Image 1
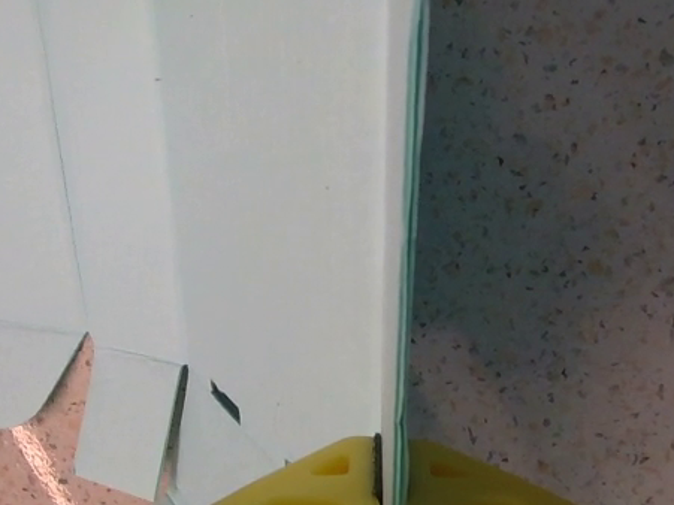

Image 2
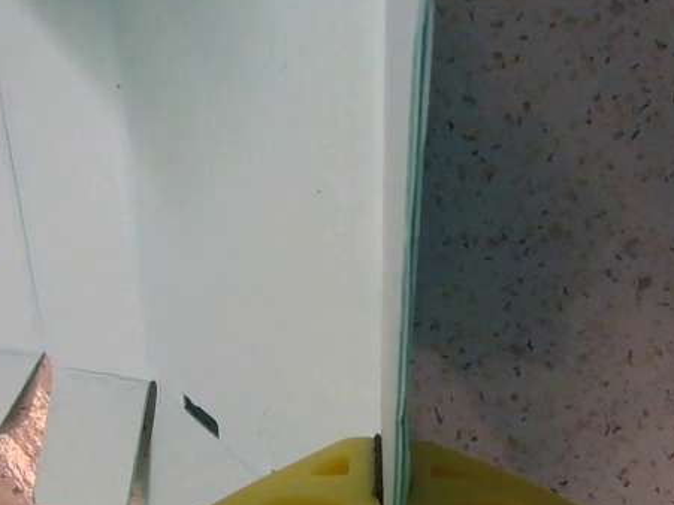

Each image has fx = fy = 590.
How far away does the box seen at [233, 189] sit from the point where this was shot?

170 millimetres.

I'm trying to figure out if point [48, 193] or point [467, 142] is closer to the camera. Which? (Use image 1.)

Point [467, 142].

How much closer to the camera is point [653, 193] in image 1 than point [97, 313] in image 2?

38 millimetres.

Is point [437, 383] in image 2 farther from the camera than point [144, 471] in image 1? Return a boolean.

False

